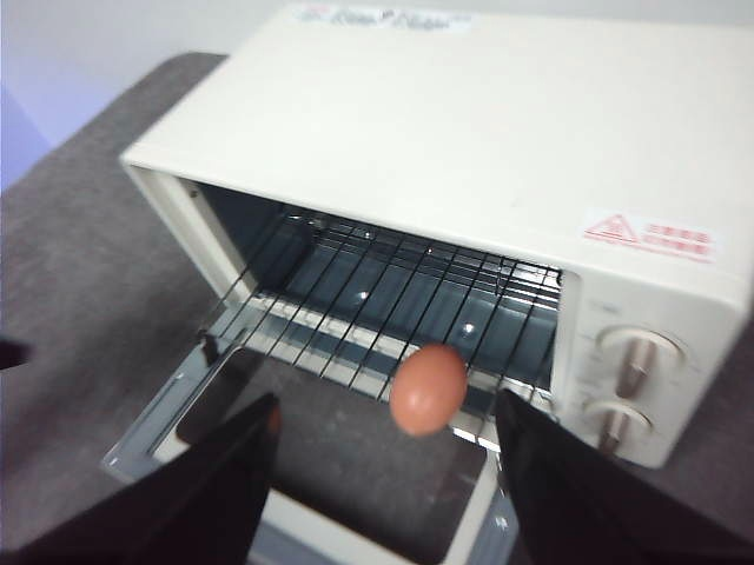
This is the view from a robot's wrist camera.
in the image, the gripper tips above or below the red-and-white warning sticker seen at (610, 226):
below
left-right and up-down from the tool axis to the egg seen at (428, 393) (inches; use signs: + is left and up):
(-1.0, -4.3)
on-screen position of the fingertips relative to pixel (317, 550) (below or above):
above
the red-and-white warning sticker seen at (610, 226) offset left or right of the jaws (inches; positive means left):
-3.9
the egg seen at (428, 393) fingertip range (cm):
20.6
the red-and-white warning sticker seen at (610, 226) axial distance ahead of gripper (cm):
12.3
